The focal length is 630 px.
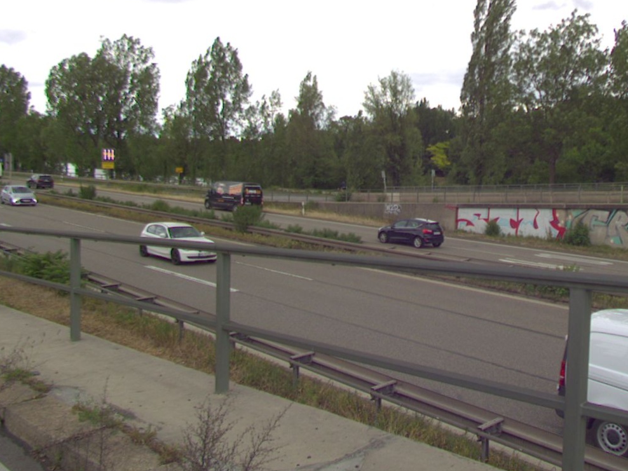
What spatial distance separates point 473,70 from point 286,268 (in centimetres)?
3517

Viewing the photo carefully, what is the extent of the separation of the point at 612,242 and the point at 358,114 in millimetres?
40254

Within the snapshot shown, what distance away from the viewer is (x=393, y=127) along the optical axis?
211 ft

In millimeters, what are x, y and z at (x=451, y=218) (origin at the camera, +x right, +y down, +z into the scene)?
(9187, -1036, 41536)

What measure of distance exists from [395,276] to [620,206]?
15825 millimetres

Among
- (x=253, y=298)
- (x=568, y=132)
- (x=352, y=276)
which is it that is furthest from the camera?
(x=568, y=132)

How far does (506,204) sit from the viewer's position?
1505 inches

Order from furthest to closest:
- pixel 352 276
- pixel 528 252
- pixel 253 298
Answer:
pixel 528 252 → pixel 352 276 → pixel 253 298

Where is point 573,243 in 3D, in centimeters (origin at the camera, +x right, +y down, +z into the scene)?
(1468, 52, 3440)

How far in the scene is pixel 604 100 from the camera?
3869 centimetres

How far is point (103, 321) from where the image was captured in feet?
53.5

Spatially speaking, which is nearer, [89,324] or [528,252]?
[89,324]

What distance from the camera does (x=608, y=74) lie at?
3814 cm

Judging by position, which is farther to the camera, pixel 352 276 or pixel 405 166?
pixel 405 166

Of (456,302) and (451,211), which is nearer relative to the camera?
(456,302)

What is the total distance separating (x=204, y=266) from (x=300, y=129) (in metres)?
50.1

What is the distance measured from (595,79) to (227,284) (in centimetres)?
3010

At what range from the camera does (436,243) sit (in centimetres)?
3174

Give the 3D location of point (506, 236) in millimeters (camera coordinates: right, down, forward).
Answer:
(11922, 131, 38286)

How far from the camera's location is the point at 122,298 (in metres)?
16.3

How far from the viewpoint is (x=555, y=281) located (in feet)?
66.0

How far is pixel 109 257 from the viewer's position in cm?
2821

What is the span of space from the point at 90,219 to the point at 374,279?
2791cm
